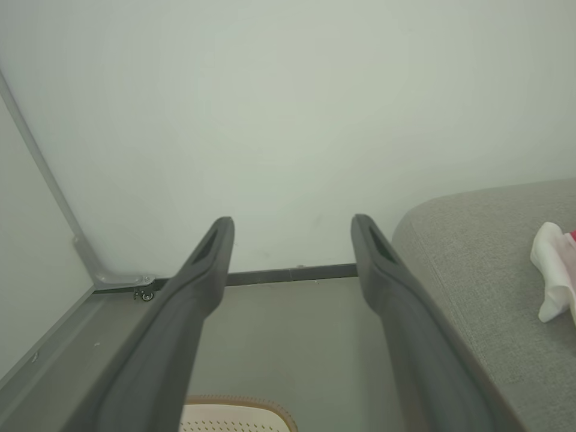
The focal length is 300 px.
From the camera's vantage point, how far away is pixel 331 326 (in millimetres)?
754

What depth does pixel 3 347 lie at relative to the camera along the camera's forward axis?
0.65 m

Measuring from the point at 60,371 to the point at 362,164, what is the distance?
995 mm

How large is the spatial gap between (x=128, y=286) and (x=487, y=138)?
1.12 meters

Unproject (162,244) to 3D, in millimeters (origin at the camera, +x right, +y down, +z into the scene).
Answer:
(-407, 92, 939)

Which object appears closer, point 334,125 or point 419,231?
point 419,231

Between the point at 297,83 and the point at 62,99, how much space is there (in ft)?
2.06

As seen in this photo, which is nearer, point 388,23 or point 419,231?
point 419,231

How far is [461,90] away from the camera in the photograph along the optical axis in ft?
2.12

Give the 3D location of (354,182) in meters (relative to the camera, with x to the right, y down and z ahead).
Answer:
(0.175, -0.086, 0.774)

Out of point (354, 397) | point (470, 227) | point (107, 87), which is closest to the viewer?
point (470, 227)

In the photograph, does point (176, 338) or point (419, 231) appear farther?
point (419, 231)

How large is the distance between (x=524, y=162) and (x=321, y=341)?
0.65 meters

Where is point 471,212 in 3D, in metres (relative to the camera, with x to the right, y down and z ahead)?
(0.259, -0.005, 0.416)

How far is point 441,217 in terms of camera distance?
43.7cm

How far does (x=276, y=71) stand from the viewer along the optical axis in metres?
0.67

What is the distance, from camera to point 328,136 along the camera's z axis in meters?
0.73

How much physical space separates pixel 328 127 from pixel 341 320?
1.624ft

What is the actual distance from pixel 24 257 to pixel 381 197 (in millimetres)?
978

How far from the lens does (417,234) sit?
0.44 m

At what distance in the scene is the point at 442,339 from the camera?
0.212ft

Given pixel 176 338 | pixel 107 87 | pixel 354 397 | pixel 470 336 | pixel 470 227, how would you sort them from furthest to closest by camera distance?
pixel 107 87, pixel 354 397, pixel 470 227, pixel 470 336, pixel 176 338

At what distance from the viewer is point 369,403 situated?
0.56 meters
